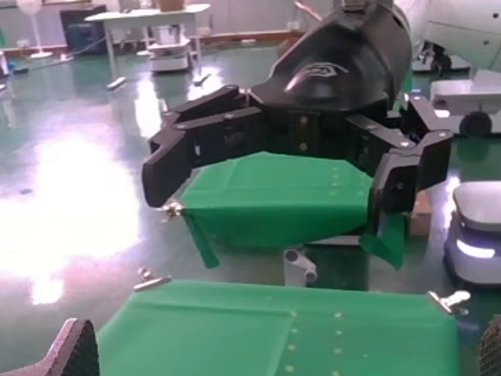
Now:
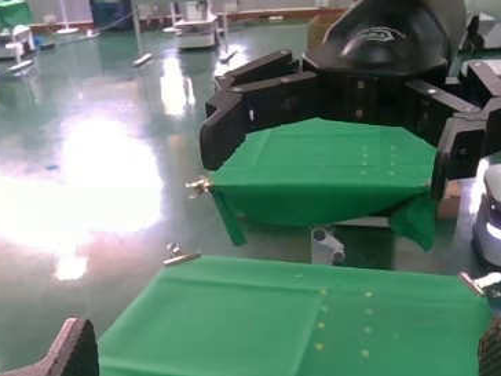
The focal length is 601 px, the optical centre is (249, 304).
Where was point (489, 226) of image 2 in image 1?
[459, 243]
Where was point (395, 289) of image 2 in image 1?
[364, 310]
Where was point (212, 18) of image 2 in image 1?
[185, 41]
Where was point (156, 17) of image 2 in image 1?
[129, 41]
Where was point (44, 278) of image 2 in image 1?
[18, 304]
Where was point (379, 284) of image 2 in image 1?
[348, 304]
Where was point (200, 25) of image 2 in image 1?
[173, 48]
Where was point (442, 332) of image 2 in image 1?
[411, 351]
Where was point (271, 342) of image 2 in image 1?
[242, 365]
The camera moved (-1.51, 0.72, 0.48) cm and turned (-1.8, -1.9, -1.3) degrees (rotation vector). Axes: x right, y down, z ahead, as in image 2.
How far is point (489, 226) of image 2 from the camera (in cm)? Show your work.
Same point in image 1: (459, 243)
Lens distortion: small
Corrected for the turn = (459, 243) rotated by (1.8, 1.9, 1.3) degrees = (484, 228)
Shift in x = 484 - 489 = -5 px, too small to triangulate
Estimated depth ~ 185.0 cm
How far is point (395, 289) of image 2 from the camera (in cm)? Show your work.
Same point in image 1: (364, 310)
Lens distortion: small
Corrected for the turn = (364, 310) rotated by (1.8, 1.9, 1.3) degrees = (385, 294)
Shift in x = 385 - 395 = -10 px
Pixels from centre = 385 - 249 = 136 px
Depth = (focal length * move right - pixels from centre * move ahead) / shift = (601 * (-1.51) - 136 * 0.48) / (-10) = (-907.51 - 65.28) / (-10) = -972.79 / (-10) = 97.3 cm
